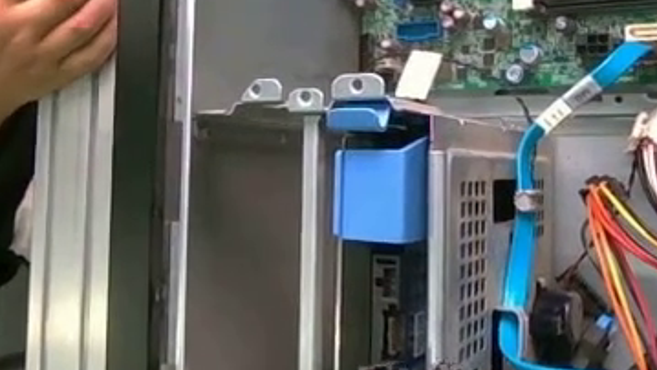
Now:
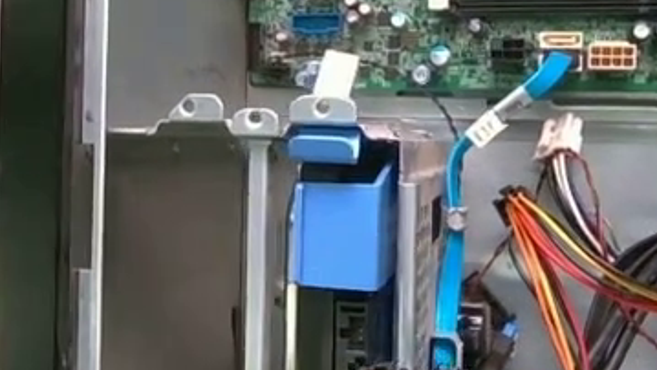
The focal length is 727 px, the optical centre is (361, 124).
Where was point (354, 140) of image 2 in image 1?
[382, 111]
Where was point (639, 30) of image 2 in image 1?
out of view
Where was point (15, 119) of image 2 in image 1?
[126, 103]
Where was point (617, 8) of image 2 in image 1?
out of view
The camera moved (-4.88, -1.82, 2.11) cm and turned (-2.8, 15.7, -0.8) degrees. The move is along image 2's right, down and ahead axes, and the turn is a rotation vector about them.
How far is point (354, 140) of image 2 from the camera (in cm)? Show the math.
Same point in image 1: (382, 111)
Lens distortion: small
Without the rotation = (382, 111) rotated by (2.8, -15.7, 0.8) degrees = (179, 73)
Disparity in x = 179 − 354 = -175 px
Pixels from centre = 179 − 361 = -182 px
Depth = (focal length × move right − pixels from centre × move ahead) ÷ disparity = (727 × (-4.88) − (-182) × 2.11) ÷ (-175) = (-3547.76 − (-384.02)) ÷ (-175) = -3163.74 ÷ (-175) = 18.1 cm
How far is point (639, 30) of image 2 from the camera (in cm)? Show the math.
Same point in image 1: out of view, so can't triangulate
Depth ≈ 29.3 cm
